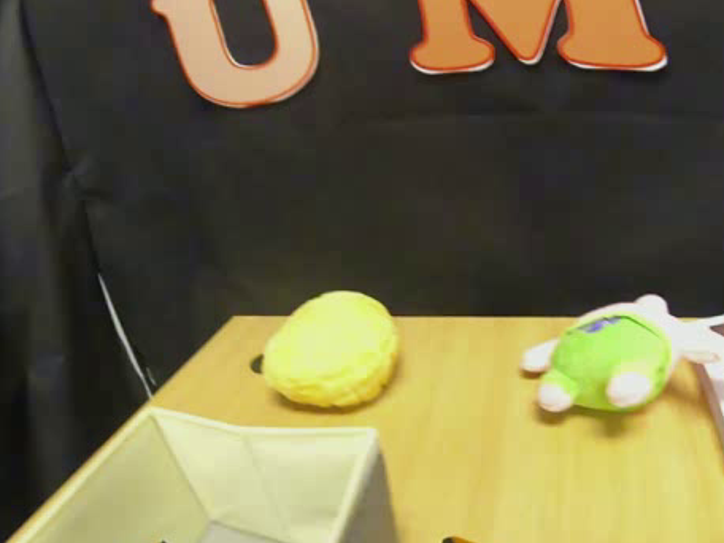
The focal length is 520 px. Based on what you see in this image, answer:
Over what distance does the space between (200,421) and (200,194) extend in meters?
0.669

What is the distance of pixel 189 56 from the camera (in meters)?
0.800

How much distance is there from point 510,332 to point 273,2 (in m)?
0.669

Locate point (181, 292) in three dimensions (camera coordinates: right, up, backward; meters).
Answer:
(-0.362, -0.044, -1.007)

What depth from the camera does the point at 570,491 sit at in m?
0.402

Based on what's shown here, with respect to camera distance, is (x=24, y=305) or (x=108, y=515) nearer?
(x=108, y=515)

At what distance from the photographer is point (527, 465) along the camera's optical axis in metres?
0.447

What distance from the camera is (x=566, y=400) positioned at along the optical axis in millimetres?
473

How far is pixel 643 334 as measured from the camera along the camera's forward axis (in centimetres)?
43.8

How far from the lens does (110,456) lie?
11.96 inches

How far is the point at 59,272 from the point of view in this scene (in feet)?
2.845

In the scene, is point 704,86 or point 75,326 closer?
point 704,86

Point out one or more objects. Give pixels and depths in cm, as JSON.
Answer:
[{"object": "wooden table", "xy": [545, 504], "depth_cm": 39.6}]

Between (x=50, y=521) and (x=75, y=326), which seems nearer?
(x=50, y=521)

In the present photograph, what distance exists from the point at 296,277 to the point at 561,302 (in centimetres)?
44.7

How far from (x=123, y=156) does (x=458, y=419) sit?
81.6cm

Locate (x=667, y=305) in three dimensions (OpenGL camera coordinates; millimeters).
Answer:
(466, -43, -694)

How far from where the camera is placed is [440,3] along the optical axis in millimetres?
642
